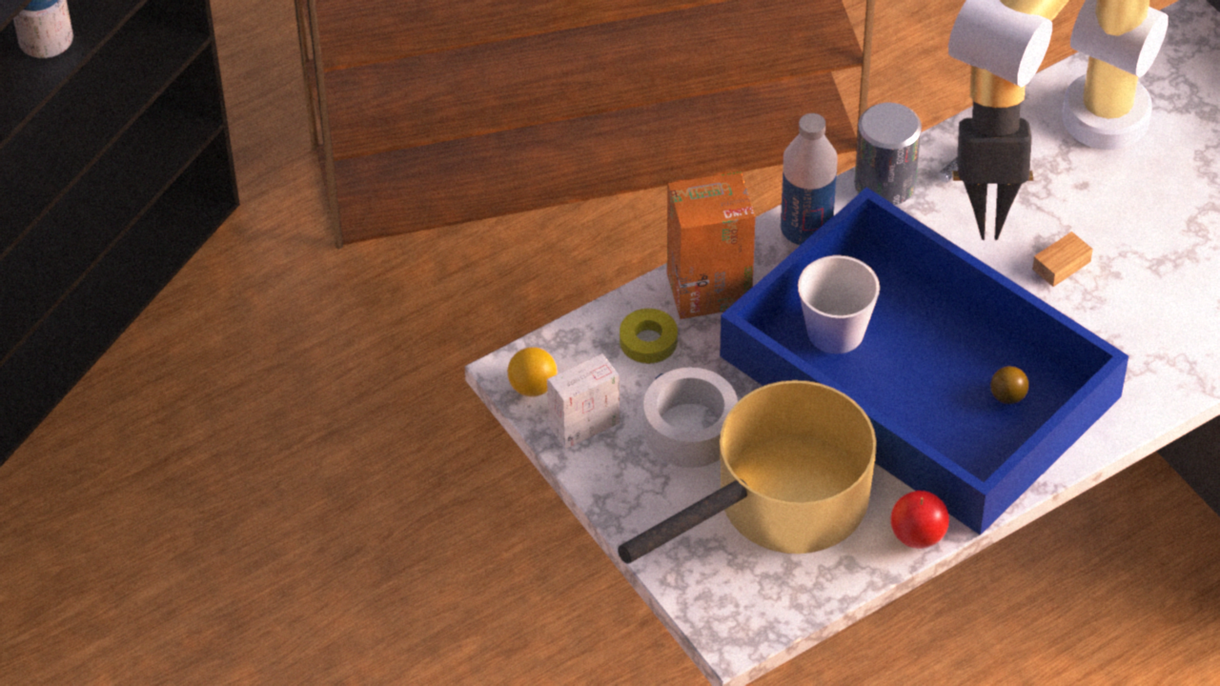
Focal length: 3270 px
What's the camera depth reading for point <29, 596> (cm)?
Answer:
462
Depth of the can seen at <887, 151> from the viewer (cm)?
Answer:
383
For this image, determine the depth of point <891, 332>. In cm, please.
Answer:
379
